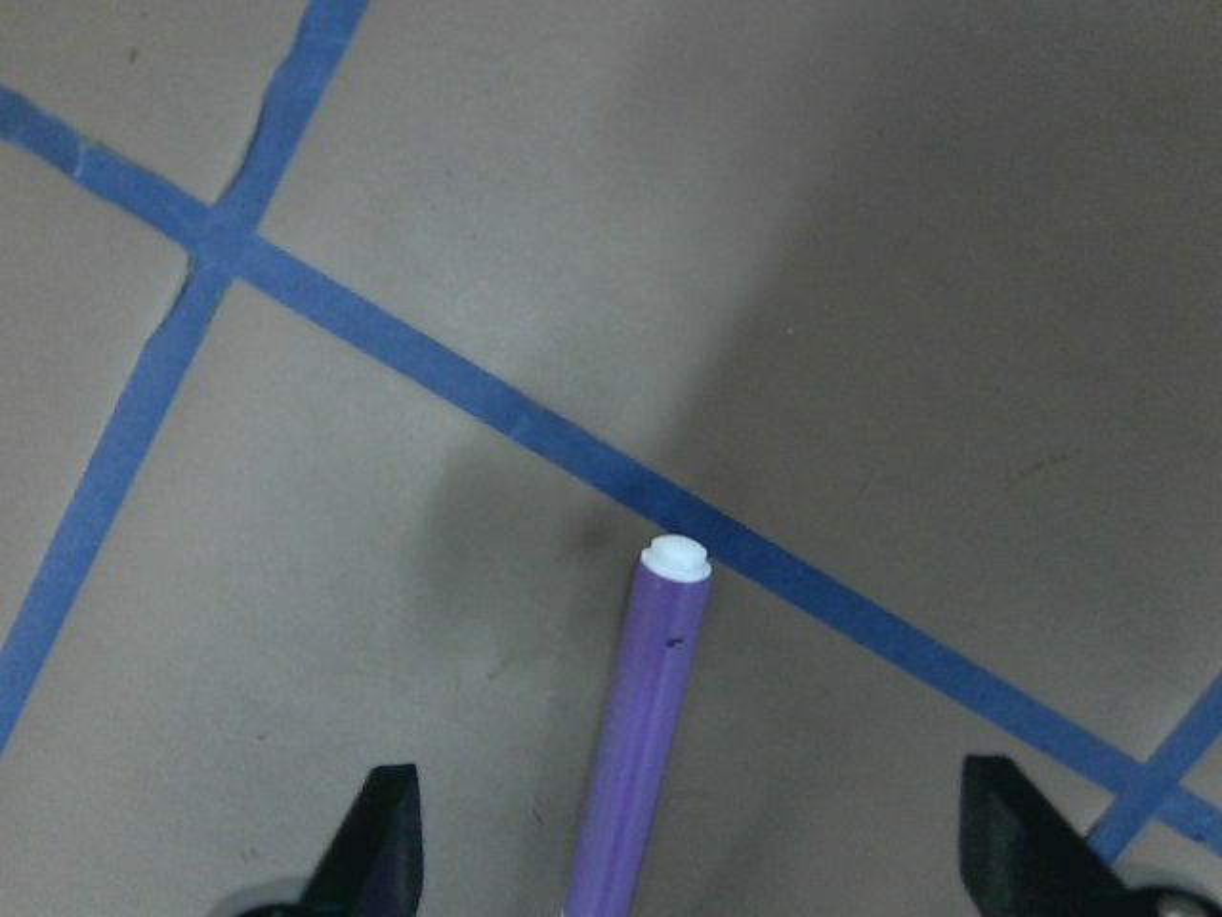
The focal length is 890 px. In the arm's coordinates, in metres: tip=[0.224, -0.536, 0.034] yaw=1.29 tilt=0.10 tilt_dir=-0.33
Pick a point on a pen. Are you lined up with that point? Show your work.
Pen: at (640, 744)
Where the gripper would land: (675, 696)
Offset right in the picture ≈ -0.007 m
Offset up in the picture ≈ -0.011 m
Picture right, in the arm's axes = (cos(yaw), sin(yaw)) = (cos(1.29), sin(1.29)) = (0.277, 0.961)
Picture up, in the arm's axes = (-sin(yaw), cos(yaw)) = (-0.961, 0.277)
Move = offset right × picture right + offset up × picture up = -0.007 × (0.277, 0.961) + (-0.011) × (-0.961, 0.277) = (0.009, -0.010) m
Goal = tip + move = (0.224, -0.536) + (0.009, -0.010) = (0.233, -0.546) m
Length of the move = √(0.009² + (-0.010)²) = 0.013 m
Lined up (within 0.02 m)? 0.013 < 0.02, so yes
